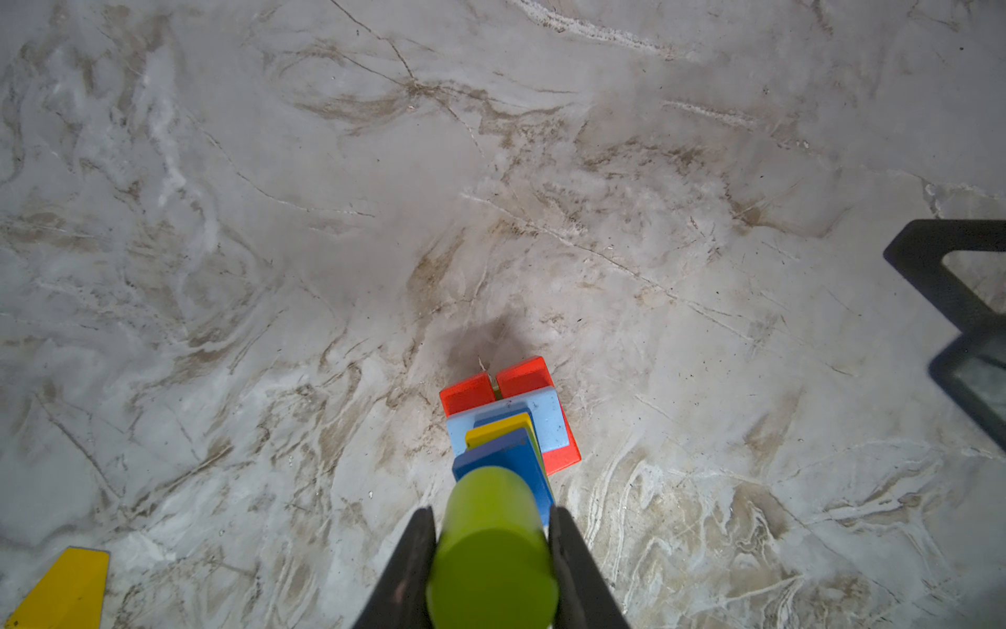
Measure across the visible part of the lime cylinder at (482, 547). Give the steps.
Actual span ≈ 2.5 cm
Edges: (437, 547), (548, 547)
Apparent span = 548 − 437 = 111 px
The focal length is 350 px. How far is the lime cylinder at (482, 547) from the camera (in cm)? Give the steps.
Distance = focal length × actual span / apparent span = 350 × 2.5 / 111 = 7.9 cm
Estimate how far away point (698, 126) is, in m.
0.256
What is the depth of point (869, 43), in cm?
26.0
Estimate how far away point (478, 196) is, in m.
0.253
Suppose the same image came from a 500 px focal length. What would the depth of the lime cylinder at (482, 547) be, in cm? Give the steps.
Distance = focal length × actual span / apparent span = 500 × 2.5 / 111 = 11.3 cm
